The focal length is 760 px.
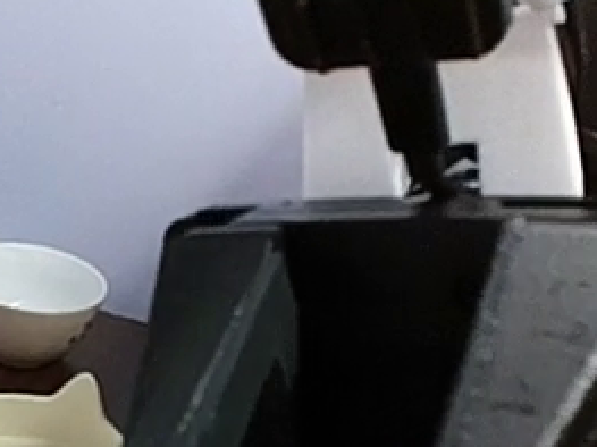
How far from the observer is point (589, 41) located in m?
0.169

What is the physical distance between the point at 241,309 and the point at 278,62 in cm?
58.5

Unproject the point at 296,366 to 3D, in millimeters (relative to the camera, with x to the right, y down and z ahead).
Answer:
(0, 23, 119)

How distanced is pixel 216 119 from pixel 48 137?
0.157 m

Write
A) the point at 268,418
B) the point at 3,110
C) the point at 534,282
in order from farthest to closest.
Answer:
1. the point at 3,110
2. the point at 268,418
3. the point at 534,282

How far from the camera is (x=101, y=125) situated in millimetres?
679

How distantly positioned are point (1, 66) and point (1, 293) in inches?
9.36

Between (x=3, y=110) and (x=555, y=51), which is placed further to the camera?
(x=3, y=110)

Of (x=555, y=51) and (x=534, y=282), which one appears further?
(x=555, y=51)

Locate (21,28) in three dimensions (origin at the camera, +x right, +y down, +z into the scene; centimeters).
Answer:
(-24.5, -18.5, 65.5)

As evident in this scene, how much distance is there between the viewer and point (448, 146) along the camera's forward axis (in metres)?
0.124

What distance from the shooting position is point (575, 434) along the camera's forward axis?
0.236 feet

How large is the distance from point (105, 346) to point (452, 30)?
550 mm

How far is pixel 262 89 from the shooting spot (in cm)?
67.1

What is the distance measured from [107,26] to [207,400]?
2.036 ft

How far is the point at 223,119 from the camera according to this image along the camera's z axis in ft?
2.224

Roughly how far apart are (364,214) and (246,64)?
1.867ft

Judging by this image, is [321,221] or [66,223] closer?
[321,221]

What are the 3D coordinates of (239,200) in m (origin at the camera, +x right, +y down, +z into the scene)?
(-0.053, -0.021, 0.697)

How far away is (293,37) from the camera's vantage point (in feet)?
0.351

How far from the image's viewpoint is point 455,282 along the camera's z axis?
0.111 meters

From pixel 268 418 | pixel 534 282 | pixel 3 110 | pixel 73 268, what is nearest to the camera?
pixel 534 282

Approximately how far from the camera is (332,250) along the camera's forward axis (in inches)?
4.58
